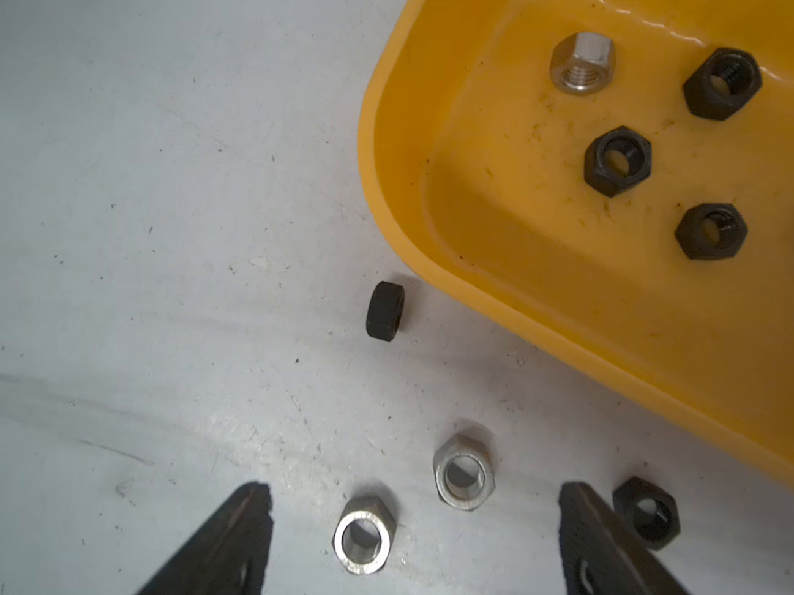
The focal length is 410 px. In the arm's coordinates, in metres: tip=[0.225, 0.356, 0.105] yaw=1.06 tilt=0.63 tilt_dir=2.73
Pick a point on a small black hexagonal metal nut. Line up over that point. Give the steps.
Small black hexagonal metal nut: at (616, 154)
Where the gripper would land: (432, 427)
Error right in the picture: about 0.082 m
Error up in the picture: about 0.113 m
Picture right, in the arm's axes = (cos(yaw), sin(yaw)) = (cos(1.06), sin(1.06)) = (0.489, 0.872)
Picture up, in the arm's axes = (-sin(yaw), cos(yaw)) = (-0.872, 0.489)
Move = error right * picture right + error up * picture up = 0.082 * (0.489, 0.872) + 0.113 * (-0.872, 0.489) = (-0.058, 0.127) m
Goal = tip + move = (0.225, 0.356) + (-0.058, 0.127) = (0.167, 0.483) m
Distance to move = sqrt((-0.058)^2 + 0.127^2) = 0.140 m
Already lined up (within 0.02 m)? 0.140 >= 0.02, so no
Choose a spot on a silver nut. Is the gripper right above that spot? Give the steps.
Silver nut: at (583, 54)
Where the gripper would land: (432, 427)
Error right in the picture: about 0.064 m
Error up in the picture: about 0.145 m
Picture right, in the arm's axes = (cos(yaw), sin(yaw)) = (cos(1.06), sin(1.06)) = (0.489, 0.872)
Picture up, in the arm's axes = (-sin(yaw), cos(yaw)) = (-0.872, 0.489)
Move = error right * picture right + error up * picture up = 0.064 * (0.489, 0.872) + 0.145 * (-0.872, 0.489) = (-0.095, 0.127) m
Goal = tip + move = (0.225, 0.356) + (-0.095, 0.127) = (0.130, 0.483) m
Distance to move = sqrt((-0.095)^2 + 0.127^2) = 0.159 m
Lined up (within 0.02 m)? 0.159 >= 0.02, so no
